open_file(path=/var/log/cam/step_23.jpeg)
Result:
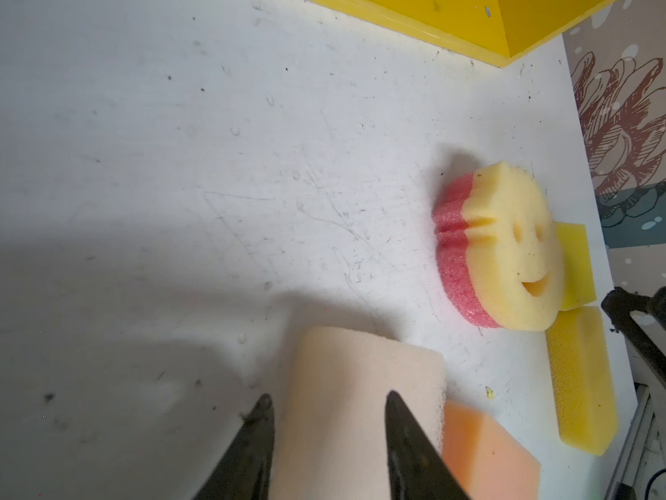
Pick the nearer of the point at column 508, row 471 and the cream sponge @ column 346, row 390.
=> cream sponge @ column 346, row 390
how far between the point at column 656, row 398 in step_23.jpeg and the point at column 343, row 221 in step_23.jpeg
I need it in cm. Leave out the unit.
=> 66.0
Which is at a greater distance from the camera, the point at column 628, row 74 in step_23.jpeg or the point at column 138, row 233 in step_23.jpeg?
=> point at column 628, row 74 in step_23.jpeg
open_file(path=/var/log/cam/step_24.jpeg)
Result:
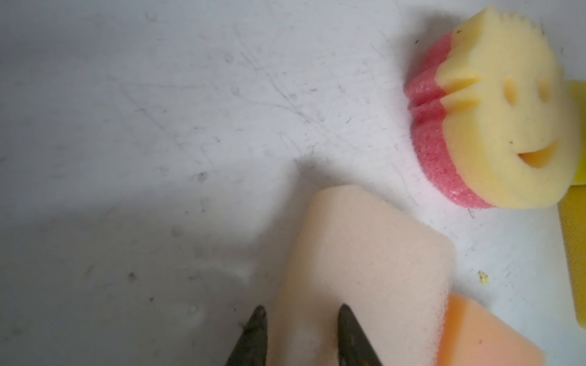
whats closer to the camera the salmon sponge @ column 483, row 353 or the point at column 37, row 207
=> point at column 37, row 207
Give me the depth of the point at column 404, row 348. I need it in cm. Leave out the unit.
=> 9.6
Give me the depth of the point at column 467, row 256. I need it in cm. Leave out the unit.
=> 15.4
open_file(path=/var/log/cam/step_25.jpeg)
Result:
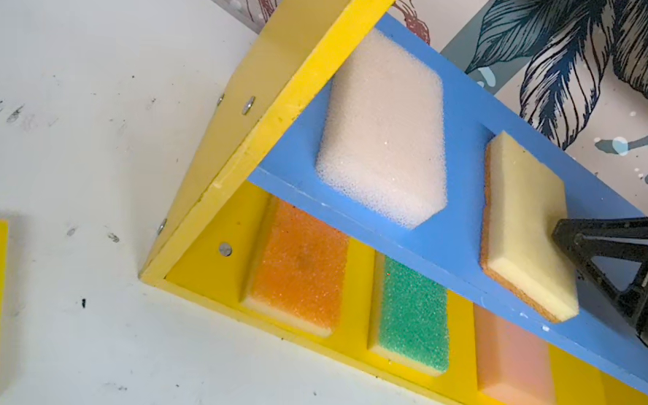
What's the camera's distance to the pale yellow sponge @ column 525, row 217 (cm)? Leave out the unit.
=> 32.1
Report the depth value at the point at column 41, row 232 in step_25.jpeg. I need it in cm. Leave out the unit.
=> 32.6
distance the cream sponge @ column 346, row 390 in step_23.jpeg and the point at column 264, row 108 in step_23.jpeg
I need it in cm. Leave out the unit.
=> 11.7
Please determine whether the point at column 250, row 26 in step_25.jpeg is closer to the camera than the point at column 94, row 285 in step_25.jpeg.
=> No.
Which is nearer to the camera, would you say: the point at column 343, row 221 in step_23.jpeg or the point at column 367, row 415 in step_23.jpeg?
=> point at column 367, row 415 in step_23.jpeg
